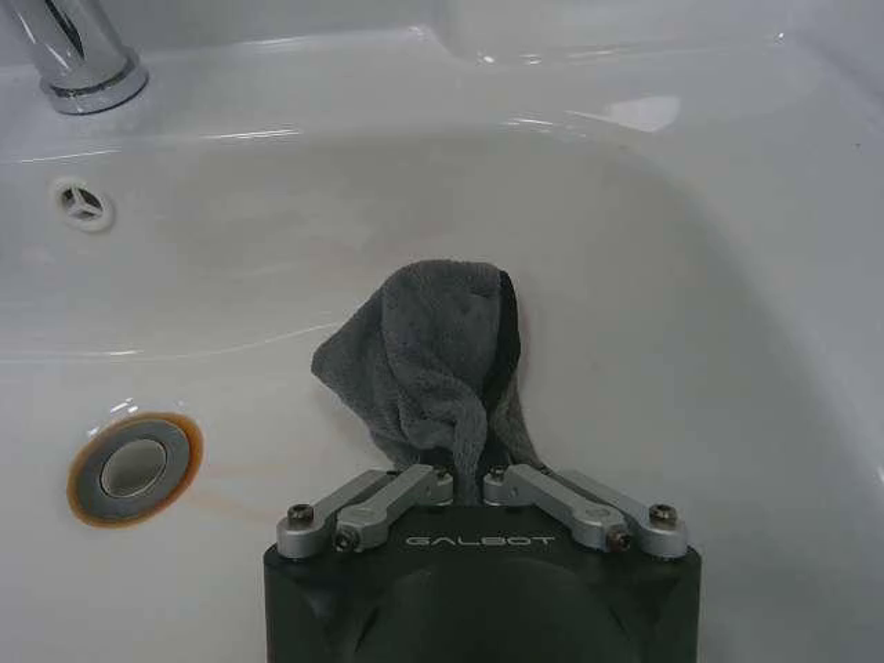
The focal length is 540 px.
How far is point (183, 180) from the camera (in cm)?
24.4
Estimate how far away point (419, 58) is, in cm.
24.5
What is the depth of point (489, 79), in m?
0.232
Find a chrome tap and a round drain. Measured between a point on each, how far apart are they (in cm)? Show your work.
Chrome tap: at (76, 57), depth ≈ 24.7 cm
Round drain: at (133, 468), depth ≈ 26.5 cm
Offset in the image plane ≈ 19.7 cm
Depth offset = 26.5 - 24.7 = 1.8 cm
Straight-line distance = √(offset in the image plane² + depth offset²) = √(19.7² + 1.8²) = 19.8 cm
